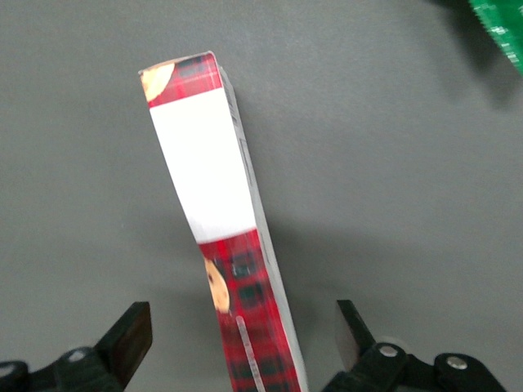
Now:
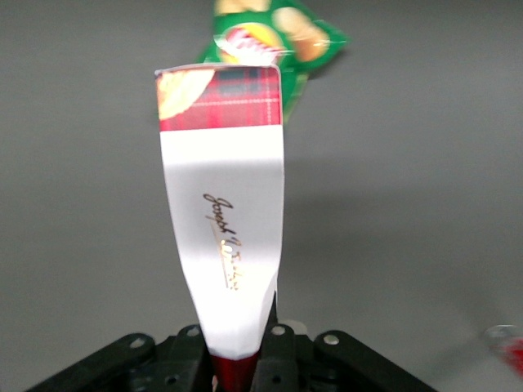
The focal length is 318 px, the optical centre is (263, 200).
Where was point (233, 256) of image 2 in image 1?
moved
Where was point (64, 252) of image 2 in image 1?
[38, 134]
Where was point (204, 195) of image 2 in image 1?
moved
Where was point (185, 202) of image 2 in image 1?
moved
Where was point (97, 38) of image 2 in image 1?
out of view
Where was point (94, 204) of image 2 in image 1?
[124, 60]
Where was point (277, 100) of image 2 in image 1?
moved
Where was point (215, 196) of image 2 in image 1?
moved
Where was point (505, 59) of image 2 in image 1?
out of view
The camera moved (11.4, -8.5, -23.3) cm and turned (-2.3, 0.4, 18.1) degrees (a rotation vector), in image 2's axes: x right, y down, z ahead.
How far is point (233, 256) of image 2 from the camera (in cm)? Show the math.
Same point in image 1: it moved, so can't triangulate
Depth by eye ~ 11.3 cm
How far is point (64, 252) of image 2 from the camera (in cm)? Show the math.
Same point in image 1: (38, 134)
Lens distortion: small
With the camera's turn undone = (38, 134) rotated by (2.3, -0.4, -18.1) degrees = (22, 195)
Parallax in y = 195 - 252 = -57 px
Pixels from centre = 195 - 200 = -5 px
Depth = (focal length * move down - pixels from centre * move ahead) / parallax = (318 * (-8.5) - (-5) * (-23.3)) / (-57) = (-2703 - 116.5) / (-57) = -2819.5 / (-57) = 49.5 cm
